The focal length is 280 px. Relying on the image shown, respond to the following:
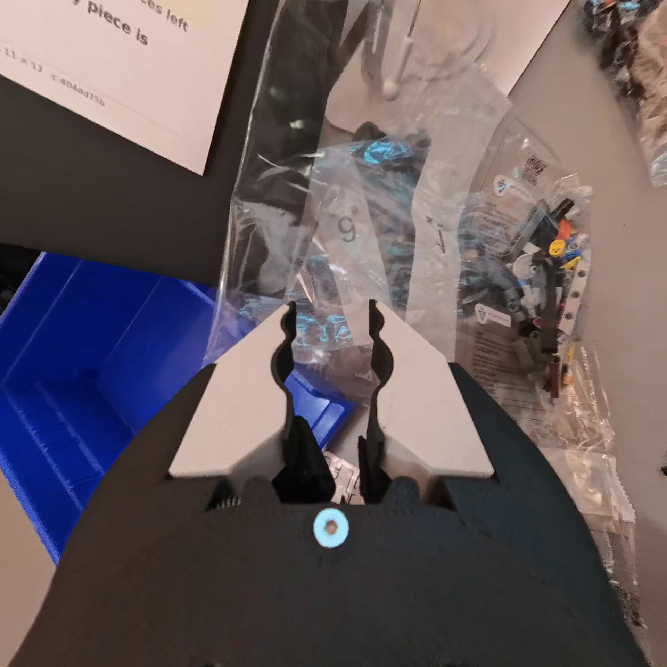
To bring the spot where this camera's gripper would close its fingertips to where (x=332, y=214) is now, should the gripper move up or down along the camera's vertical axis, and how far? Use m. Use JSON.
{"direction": "up", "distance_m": 0.051}

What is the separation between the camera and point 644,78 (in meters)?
0.213

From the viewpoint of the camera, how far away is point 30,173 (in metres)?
0.147

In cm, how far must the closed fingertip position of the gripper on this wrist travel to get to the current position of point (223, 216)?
9.1

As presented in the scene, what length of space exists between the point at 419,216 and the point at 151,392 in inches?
13.02

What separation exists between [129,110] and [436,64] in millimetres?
165

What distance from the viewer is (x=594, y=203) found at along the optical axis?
22.3cm

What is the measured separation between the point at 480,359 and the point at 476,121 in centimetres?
15.0

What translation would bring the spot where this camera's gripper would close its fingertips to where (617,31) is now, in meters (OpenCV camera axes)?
(0.224, -0.223, 0.070)

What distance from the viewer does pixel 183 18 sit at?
0.406ft

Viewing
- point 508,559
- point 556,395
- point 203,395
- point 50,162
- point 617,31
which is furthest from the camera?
point 617,31

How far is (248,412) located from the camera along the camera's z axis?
7.5 centimetres

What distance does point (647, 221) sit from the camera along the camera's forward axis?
21.1 centimetres

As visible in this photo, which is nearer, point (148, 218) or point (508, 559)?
point (508, 559)

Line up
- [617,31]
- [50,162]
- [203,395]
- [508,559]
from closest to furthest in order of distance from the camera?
[508,559], [203,395], [50,162], [617,31]

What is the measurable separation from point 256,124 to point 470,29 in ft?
0.892

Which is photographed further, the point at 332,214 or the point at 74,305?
the point at 74,305

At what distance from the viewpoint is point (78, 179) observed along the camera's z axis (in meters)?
0.151

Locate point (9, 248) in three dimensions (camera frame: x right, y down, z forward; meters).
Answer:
(-1.537, -0.402, 1.329)

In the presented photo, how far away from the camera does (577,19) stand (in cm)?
24.7

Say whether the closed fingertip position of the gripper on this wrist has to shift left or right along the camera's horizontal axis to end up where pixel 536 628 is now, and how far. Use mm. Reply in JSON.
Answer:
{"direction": "right", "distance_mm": 28}

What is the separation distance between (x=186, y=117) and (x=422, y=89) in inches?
5.11

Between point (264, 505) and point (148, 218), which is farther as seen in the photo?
point (148, 218)

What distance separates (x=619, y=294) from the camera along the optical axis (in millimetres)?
210

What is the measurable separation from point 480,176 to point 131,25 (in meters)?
0.203

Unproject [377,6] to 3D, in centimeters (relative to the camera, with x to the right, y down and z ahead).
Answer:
(2.1, -16.0, 13.7)

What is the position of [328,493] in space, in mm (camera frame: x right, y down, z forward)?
(-2, 60, 105)
